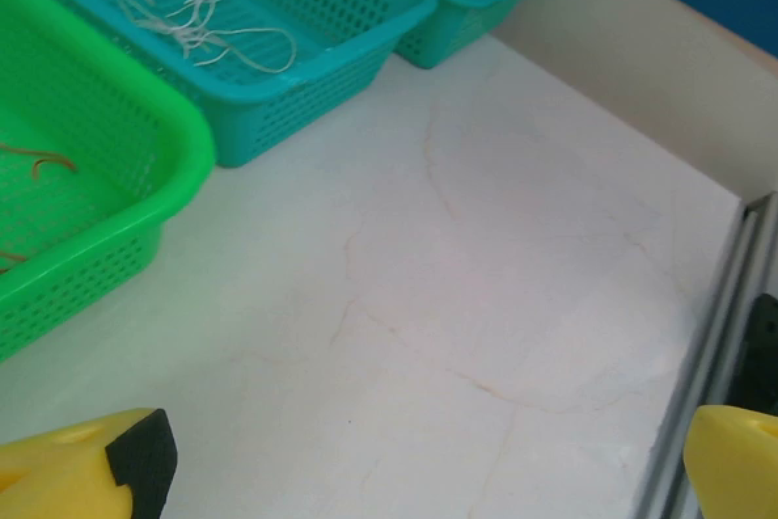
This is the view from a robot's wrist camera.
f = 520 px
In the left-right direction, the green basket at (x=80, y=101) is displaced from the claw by 8.8in to the left.
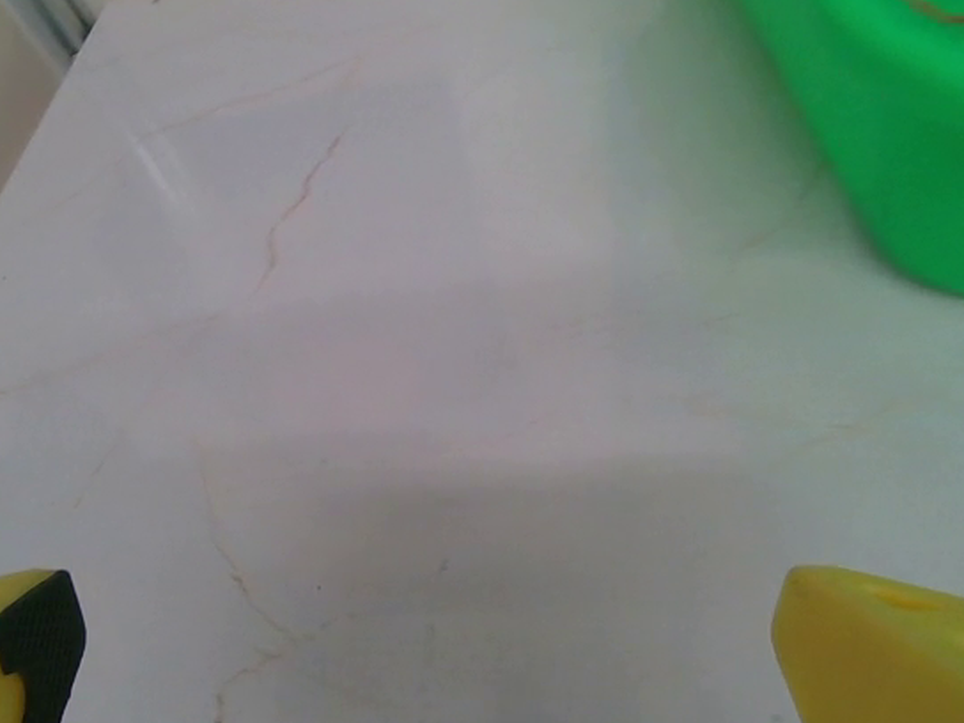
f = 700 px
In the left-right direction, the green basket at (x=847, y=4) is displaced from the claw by 3.7in to the right.
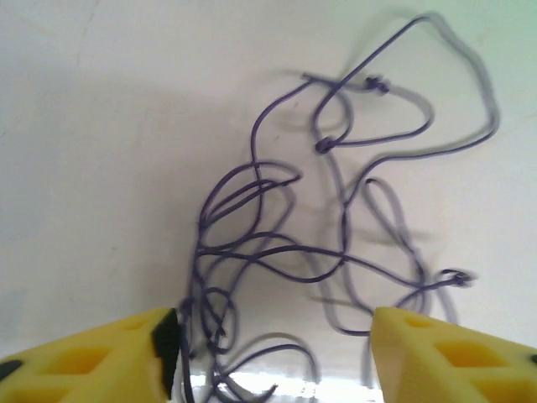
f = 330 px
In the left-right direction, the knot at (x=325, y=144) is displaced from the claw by 0.9in to the right.
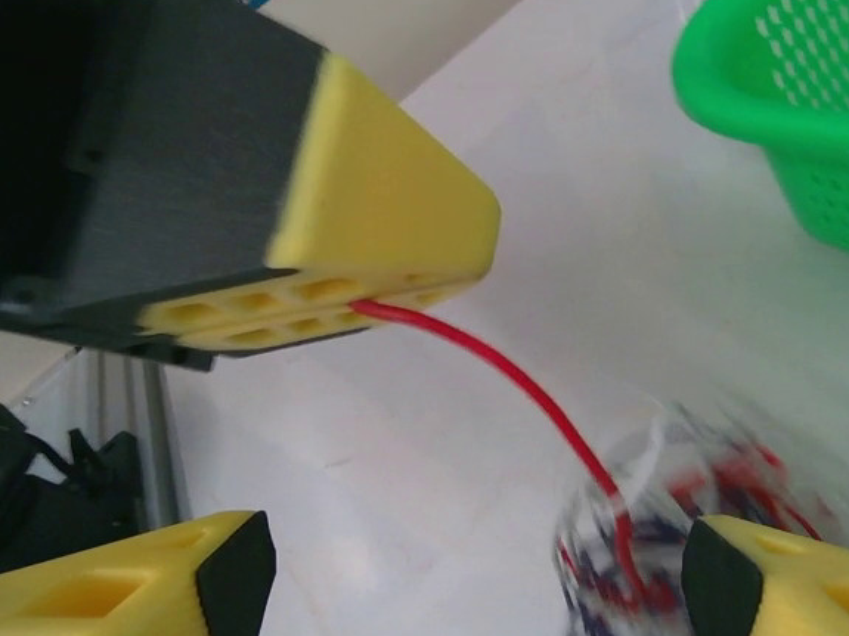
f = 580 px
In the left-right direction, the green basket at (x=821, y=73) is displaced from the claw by 6.0in to the right.
